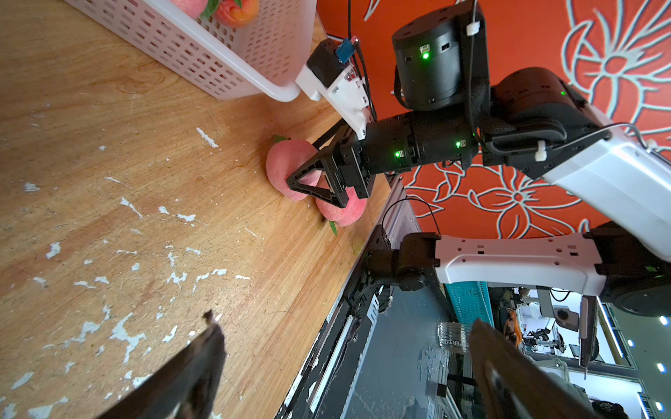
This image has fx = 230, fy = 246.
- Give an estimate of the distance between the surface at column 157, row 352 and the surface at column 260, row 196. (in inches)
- 7.1in
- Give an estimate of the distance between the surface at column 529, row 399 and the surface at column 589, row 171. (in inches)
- 9.4in
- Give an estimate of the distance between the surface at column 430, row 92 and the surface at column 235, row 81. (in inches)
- 6.9in
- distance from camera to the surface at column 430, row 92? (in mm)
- 206mm
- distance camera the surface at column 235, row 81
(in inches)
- 8.6in
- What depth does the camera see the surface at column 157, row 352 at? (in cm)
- 20.5cm
